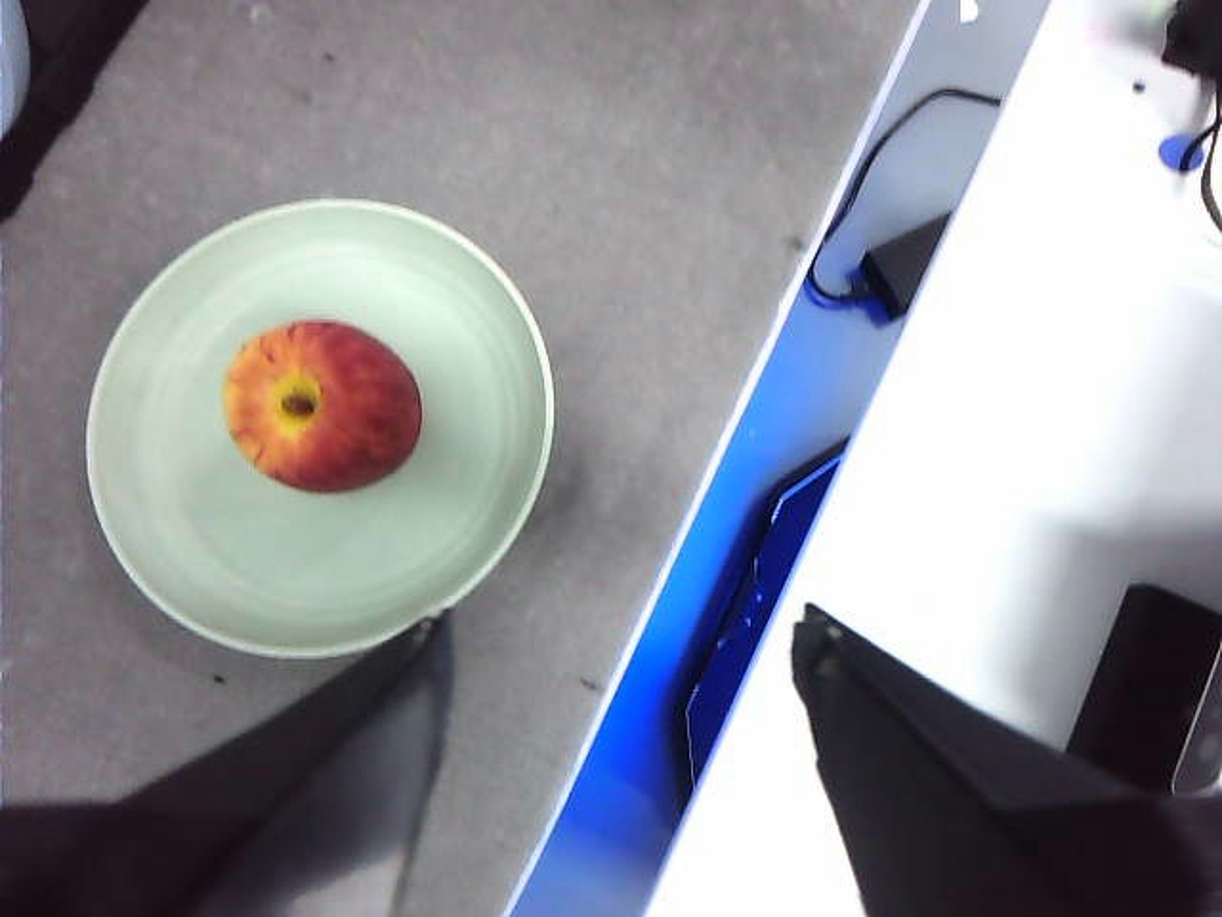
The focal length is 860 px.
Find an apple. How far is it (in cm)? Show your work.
Pixel: (323, 407)
Edges: (224, 406), (421, 406)
Apparent size = 421 - 224 = 197 px
Real size ~ 7.6 cm
Distance = focal length * real size / apparent size = 860 * 7.6 / 197 = 33.2 cm
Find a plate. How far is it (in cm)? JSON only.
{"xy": [230, 553], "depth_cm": 37.8}
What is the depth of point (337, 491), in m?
0.359
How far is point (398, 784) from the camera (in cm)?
10.6
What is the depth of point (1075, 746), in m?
0.344
